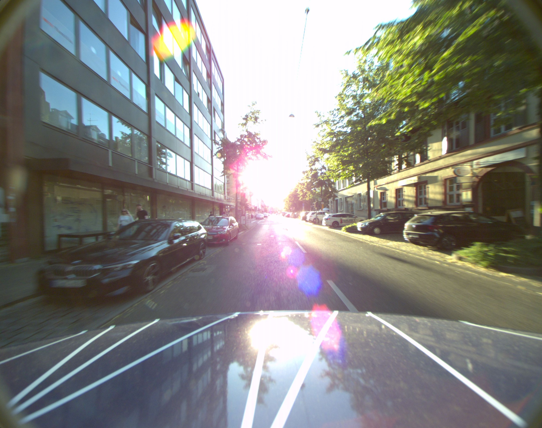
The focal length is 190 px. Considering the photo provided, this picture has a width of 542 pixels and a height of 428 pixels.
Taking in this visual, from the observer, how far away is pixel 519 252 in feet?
17.1

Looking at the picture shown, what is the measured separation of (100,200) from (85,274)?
7012mm

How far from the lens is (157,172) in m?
12.5

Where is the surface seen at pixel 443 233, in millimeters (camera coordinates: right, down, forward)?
(6412, 635, 7120)

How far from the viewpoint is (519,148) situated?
9401 millimetres

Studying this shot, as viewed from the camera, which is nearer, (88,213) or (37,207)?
(37,207)

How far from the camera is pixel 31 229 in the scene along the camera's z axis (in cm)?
596

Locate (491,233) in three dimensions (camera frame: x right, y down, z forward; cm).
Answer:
(823, 66, 712)

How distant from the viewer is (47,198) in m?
6.42

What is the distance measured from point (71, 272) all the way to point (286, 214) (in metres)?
64.6

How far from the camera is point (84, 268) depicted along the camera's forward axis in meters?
3.24

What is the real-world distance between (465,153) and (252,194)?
175 ft

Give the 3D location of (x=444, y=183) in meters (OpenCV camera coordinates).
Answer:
(12.37, -2.32, 13.61)

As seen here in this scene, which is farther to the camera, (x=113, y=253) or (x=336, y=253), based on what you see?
(x=336, y=253)

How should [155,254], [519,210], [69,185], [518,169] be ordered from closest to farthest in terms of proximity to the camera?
[155,254], [69,185], [518,169], [519,210]

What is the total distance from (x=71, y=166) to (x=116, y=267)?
4.96 m

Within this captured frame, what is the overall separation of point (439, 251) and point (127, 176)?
14.6 meters

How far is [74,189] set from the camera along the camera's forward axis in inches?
289

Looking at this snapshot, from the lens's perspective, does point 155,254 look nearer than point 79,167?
Yes

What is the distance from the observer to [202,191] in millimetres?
20233

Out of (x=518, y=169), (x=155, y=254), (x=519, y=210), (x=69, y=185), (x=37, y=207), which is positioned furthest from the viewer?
(x=519, y=210)

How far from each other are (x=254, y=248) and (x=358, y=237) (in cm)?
707

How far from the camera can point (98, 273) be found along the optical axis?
324 cm
